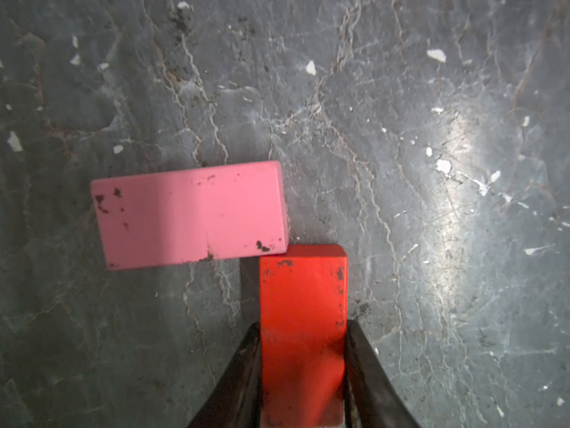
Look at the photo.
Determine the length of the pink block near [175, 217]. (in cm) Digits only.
5.8
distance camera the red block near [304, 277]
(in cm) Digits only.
7.1
